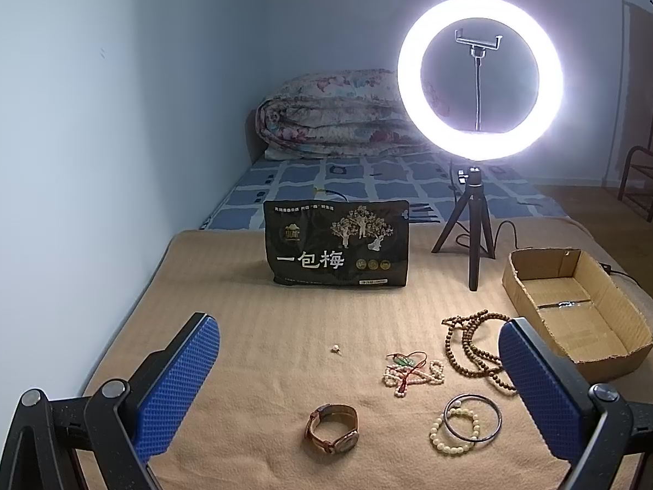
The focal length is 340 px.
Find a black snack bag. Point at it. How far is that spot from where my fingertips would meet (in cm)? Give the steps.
Where the fingertips would meet: at (354, 310), depth ≈ 13.1 cm
Black snack bag: at (337, 244), depth ≈ 54.8 cm
Ahead = object depth − fingertip depth = 54.8 − 13.1 = 41.7 cm
Right of the fingertips ≈ -2.8 cm
Down from the fingertips ≈ 0.0 cm
Straight-line distance = √(ahead² + right² + down²) = √(41.7² + (-2.8)² + 0.0²) = 41.8 cm
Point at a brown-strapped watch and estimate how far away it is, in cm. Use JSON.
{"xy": [333, 429], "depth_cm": 32.8}
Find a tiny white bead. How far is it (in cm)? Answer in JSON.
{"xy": [336, 348], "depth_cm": 43.8}
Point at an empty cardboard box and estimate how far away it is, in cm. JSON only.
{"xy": [576, 310], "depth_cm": 46.1}
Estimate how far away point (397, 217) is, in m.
0.529
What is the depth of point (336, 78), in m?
1.195
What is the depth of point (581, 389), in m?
0.064
